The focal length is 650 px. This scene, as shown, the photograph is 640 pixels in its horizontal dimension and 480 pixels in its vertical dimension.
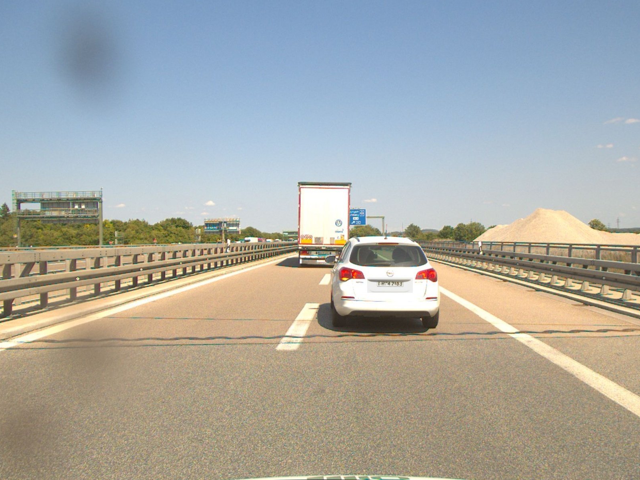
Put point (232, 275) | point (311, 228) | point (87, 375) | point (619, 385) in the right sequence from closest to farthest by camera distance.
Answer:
point (619, 385)
point (87, 375)
point (232, 275)
point (311, 228)

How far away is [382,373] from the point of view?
719 centimetres

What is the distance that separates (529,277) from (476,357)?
15.2 m

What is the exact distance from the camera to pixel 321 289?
18.5m

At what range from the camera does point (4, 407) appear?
5776 mm

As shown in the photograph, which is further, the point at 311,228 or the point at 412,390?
the point at 311,228

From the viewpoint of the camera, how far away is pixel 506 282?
22.0 meters

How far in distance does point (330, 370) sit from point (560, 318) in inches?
257

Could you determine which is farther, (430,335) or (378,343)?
(430,335)

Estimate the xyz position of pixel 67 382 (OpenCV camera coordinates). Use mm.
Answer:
(-2647, 1419, 6790)

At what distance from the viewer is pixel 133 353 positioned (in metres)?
8.34

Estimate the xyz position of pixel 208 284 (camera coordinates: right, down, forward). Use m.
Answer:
(-3.45, 1.31, 19.94)

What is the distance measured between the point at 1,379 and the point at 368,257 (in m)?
5.01

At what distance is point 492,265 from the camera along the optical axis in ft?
105

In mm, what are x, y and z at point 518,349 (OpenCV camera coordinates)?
(2690, 1405, 8732)

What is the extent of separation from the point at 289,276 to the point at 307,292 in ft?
23.6

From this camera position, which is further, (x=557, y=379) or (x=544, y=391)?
(x=557, y=379)

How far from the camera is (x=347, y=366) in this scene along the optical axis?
7.58m

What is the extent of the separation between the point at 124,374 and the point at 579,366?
17.2 ft

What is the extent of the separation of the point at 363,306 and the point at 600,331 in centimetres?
406

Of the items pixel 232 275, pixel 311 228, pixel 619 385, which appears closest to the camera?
pixel 619 385

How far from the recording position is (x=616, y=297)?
50.0 ft

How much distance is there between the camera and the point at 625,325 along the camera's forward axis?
443 inches
